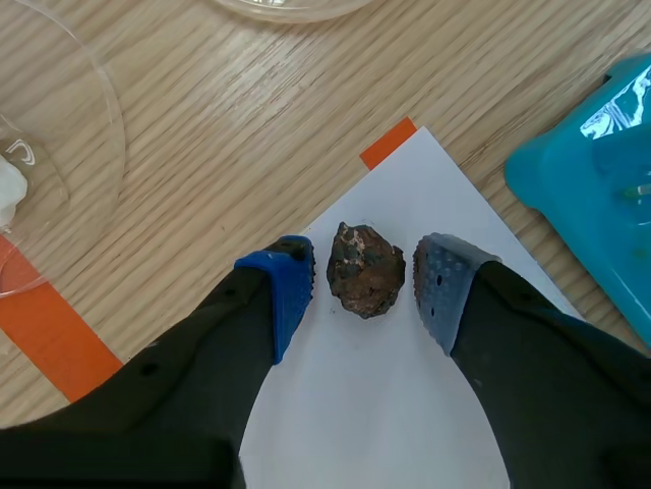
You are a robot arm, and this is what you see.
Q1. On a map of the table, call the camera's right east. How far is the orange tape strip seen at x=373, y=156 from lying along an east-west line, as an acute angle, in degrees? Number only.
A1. 41

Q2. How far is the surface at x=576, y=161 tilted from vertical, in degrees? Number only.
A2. 87

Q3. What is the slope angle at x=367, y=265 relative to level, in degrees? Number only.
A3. 12

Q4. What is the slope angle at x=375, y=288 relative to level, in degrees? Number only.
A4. 17

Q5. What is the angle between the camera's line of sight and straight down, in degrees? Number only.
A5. 1

